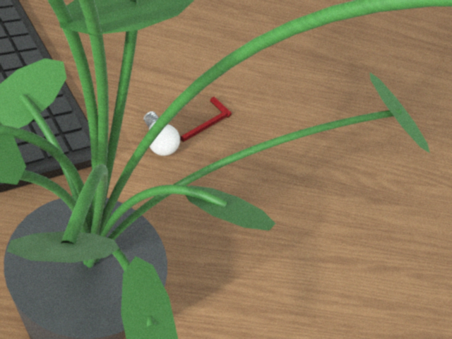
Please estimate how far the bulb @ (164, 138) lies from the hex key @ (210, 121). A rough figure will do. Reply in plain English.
The actual distance between the bulb @ (164, 138) and the hex key @ (210, 121) is close to 6 cm.
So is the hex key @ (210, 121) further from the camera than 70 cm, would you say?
No.
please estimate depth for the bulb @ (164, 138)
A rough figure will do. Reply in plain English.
The bulb @ (164, 138) is at a depth of 47 cm.
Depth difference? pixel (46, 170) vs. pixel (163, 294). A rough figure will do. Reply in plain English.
The distance from the camera to pixel (46, 170) exceeds that to pixel (163, 294) by 19 cm.
